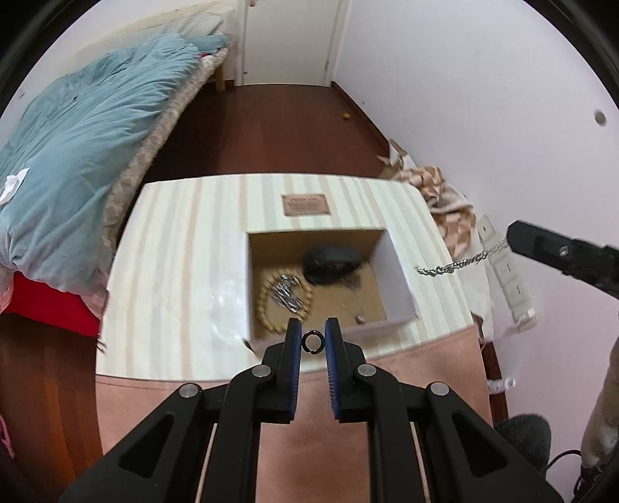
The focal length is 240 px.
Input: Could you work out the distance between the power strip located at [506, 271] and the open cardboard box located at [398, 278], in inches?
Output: 27 inches
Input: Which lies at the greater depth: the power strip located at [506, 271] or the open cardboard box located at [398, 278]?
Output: the power strip
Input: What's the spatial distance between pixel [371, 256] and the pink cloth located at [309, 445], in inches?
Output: 10 inches
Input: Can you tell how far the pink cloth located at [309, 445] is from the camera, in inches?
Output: 8 inches
